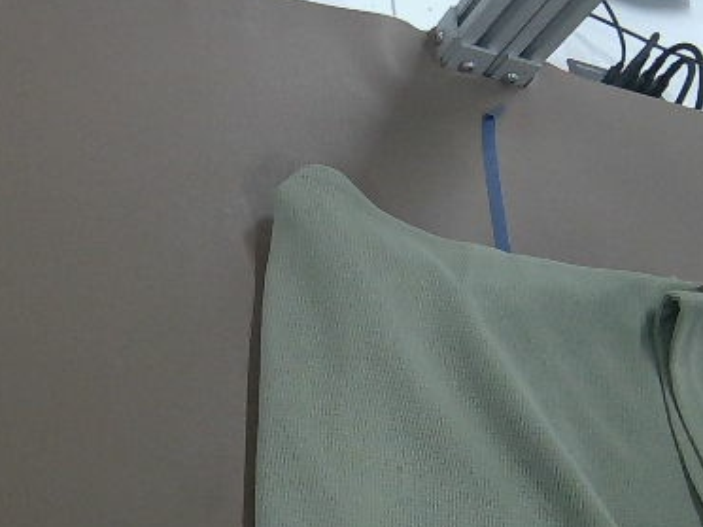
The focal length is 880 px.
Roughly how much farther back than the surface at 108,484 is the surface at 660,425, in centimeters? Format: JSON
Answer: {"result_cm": 15.0}
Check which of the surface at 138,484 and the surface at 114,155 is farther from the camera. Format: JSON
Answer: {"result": "surface at 114,155"}
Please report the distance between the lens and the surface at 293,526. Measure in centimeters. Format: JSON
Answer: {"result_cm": 38.5}
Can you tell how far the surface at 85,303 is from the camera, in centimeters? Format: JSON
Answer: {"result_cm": 39.3}
